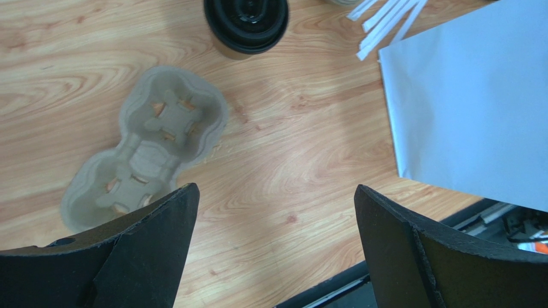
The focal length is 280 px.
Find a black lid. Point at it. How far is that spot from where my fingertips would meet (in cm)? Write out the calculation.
Where the fingertips would meet: pixel (276, 192), depth ~ 14.9 cm
Black lid: pixel (248, 22), depth ~ 27.3 cm
Ahead = object depth - fingertip depth = 27.3 - 14.9 = 12.4 cm
Right of the fingertips ~ -2.8 cm
Down from the fingertips ~ -15.2 cm
Distance = sqrt(ahead**2 + right**2 + down**2) = sqrt(12.4**2 + (-2.8)**2 + (-15.2)**2) = 19.8 cm
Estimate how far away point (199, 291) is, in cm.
37.7
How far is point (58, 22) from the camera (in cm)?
31.0
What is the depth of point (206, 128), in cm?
33.1
